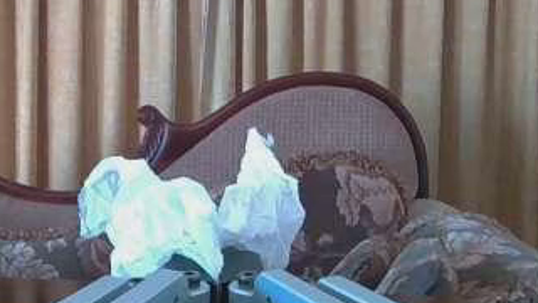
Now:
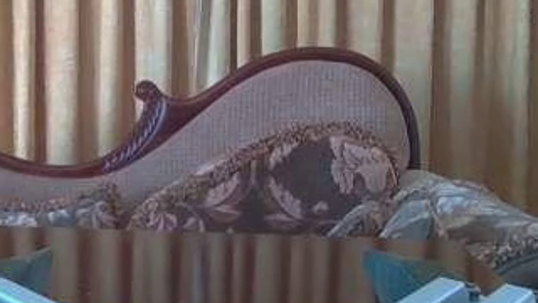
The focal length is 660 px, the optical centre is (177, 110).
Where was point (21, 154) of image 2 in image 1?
[22, 178]
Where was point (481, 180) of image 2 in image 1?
[492, 213]
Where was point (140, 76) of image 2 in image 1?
[143, 99]
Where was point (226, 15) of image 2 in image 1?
[231, 37]
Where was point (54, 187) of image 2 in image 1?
[54, 214]
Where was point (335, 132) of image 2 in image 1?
[341, 161]
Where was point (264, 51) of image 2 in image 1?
[270, 75]
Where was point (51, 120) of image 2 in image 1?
[53, 143]
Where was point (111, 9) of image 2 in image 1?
[115, 30]
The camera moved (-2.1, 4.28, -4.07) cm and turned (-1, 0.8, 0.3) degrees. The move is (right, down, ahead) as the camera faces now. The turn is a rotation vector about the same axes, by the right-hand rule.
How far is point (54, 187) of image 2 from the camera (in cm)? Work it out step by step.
Same point in image 1: (54, 214)
Lens distortion: small
With the camera's turn undone = (54, 214) rotated by (1, -0.8, -0.3) degrees = (45, 203)
Parallax in y = 203 - 187 = 16 px
Pixels from centre = 203 - 110 = 93 px
Depth = (focal length · move down - pixels from centre · move ahead) / parallax = (660 · 4.28 - 93 · (-4.07)) / 16 = (2824.8 - (-378.51)) / 16 = 3203.31 / 16 = 200.2 cm
